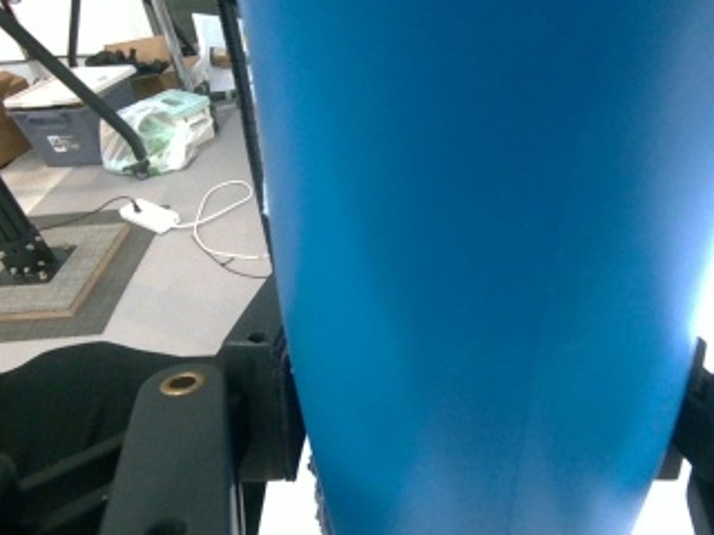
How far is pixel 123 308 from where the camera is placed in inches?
63.74

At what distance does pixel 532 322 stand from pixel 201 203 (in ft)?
7.232

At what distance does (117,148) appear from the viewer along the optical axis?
248.7 cm

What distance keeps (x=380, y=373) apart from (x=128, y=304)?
1749 mm

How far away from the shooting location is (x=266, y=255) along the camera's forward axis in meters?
1.715

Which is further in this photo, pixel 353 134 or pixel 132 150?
pixel 132 150

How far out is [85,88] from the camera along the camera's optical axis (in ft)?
7.492

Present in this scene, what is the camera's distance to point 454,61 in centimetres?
3.8

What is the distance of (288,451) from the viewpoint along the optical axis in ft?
0.258

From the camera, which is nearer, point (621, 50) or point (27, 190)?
point (621, 50)

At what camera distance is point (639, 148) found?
4.0 cm

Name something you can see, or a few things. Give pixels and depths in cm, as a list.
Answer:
- blue wall (480, 224): 4.4 cm

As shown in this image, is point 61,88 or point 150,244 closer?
point 150,244

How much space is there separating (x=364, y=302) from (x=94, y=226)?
225.8cm

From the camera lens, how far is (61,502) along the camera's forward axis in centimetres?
6.6

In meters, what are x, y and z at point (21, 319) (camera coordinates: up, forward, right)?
(-0.171, 1.660, -1.088)

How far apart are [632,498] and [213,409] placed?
6.3 cm

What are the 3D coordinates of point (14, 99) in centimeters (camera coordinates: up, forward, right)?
(87.8, 265.7, -177.5)
